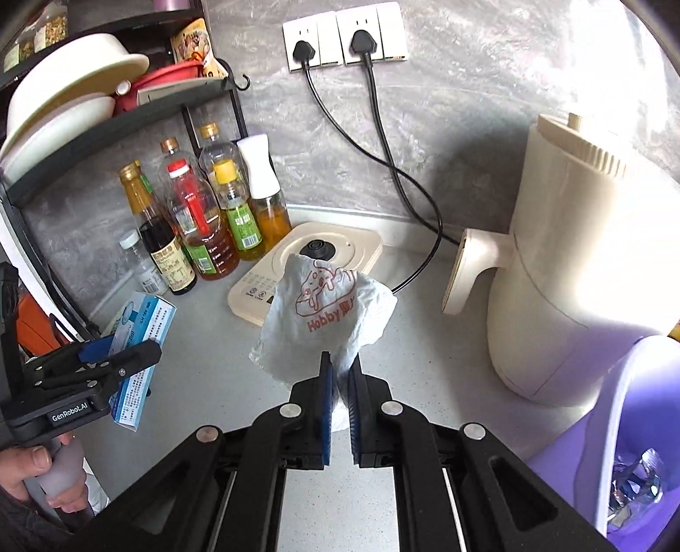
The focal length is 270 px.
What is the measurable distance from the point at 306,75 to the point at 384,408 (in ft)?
1.337

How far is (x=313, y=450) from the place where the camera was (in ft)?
0.210

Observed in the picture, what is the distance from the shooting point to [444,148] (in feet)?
1.069

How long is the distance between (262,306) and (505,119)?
41.0 centimetres

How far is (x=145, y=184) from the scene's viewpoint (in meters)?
0.330

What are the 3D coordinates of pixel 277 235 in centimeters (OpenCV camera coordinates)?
(-11.1, -7.4, 47.5)

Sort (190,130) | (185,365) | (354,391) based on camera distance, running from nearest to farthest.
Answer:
(354,391), (185,365), (190,130)

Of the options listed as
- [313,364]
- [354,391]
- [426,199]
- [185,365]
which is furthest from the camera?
[426,199]

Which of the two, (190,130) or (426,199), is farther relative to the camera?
(190,130)

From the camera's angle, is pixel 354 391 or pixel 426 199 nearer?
pixel 354 391

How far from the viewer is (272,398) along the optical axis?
276 mm

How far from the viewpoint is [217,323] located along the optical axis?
372 mm

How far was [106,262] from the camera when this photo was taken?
0.366 m

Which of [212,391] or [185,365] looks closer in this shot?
[212,391]

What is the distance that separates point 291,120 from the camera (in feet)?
1.273

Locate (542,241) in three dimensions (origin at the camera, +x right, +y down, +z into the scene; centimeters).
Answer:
(15.5, -2.8, 16.4)

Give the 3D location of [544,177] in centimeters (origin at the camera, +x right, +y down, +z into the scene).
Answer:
(15.5, -7.7, 15.3)

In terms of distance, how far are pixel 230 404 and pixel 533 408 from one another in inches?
13.66

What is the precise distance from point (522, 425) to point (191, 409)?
0.382 meters

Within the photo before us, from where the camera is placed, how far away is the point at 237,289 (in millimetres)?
382

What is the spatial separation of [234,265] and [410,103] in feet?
1.282

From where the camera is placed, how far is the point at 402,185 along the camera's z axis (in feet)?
1.287

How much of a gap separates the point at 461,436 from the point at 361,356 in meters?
0.251
